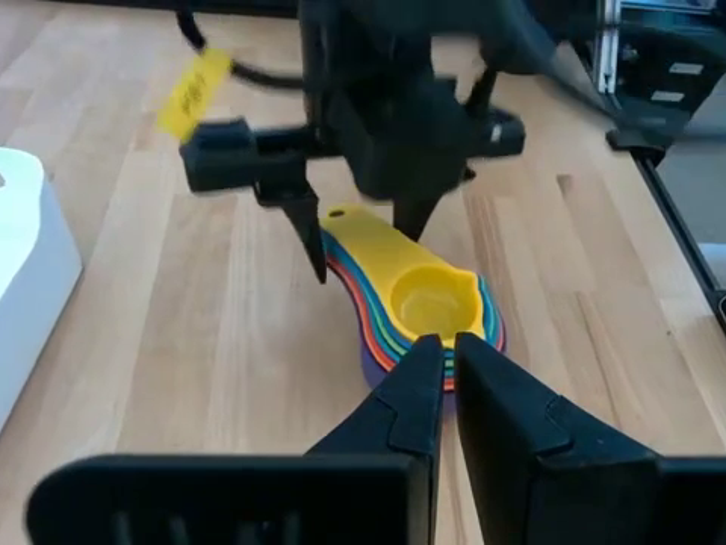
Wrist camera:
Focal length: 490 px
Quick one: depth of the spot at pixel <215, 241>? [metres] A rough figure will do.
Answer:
0.38 metres
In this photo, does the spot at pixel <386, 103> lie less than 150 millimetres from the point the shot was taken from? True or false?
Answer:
false
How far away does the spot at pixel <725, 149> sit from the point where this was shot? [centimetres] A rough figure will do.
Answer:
181 centimetres
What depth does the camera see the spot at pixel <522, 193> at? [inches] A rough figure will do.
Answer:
17 inches
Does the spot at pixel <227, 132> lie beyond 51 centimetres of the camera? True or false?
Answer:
false
